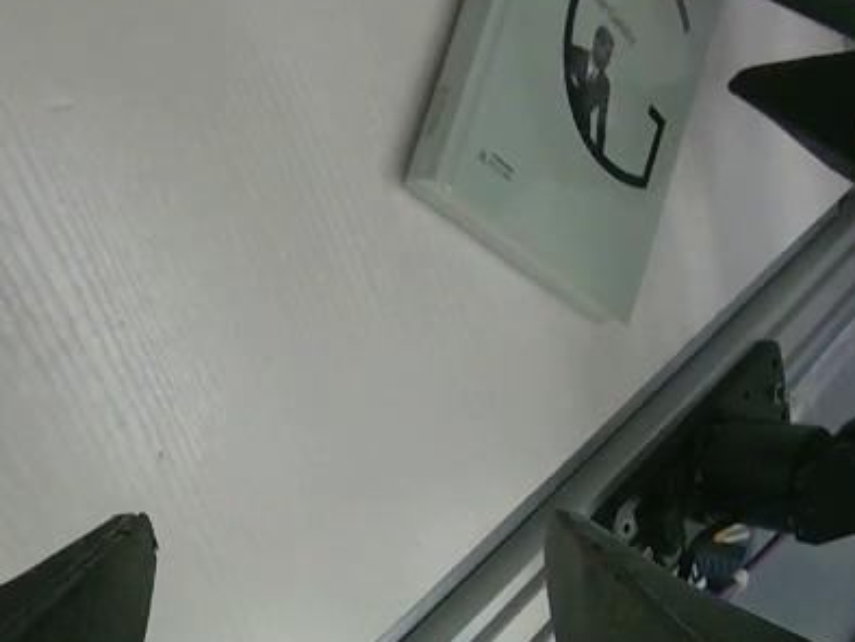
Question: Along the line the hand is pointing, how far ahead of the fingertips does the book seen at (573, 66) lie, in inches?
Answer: About 10.9in, forward only.

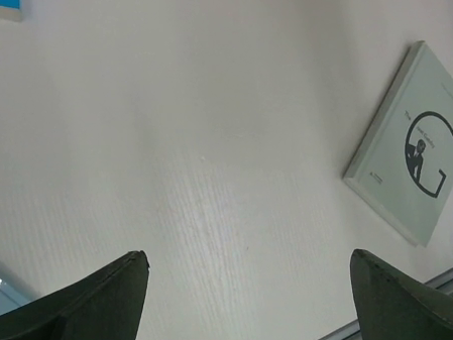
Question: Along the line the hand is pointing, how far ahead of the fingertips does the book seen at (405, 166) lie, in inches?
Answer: About 10.8in, forward only.

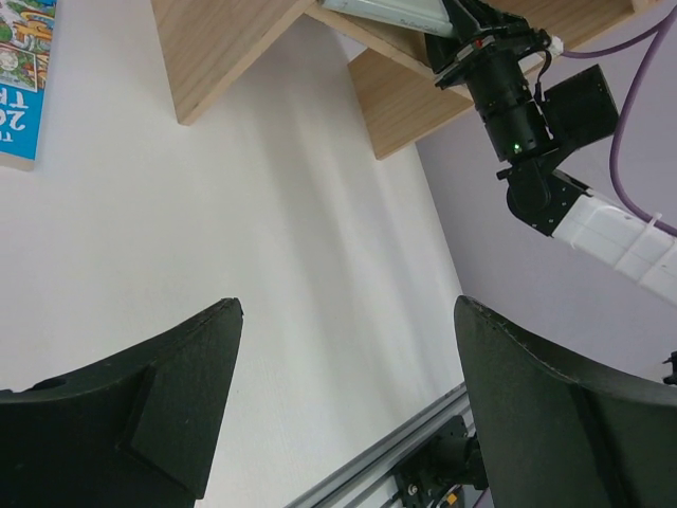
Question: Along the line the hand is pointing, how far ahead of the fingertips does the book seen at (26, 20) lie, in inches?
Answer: About 11.9in, forward only.

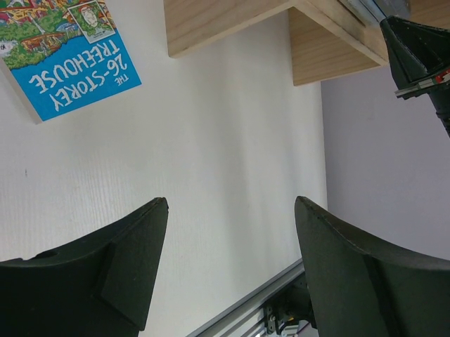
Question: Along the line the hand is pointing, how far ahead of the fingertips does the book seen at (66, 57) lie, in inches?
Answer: About 7.5in, forward only.

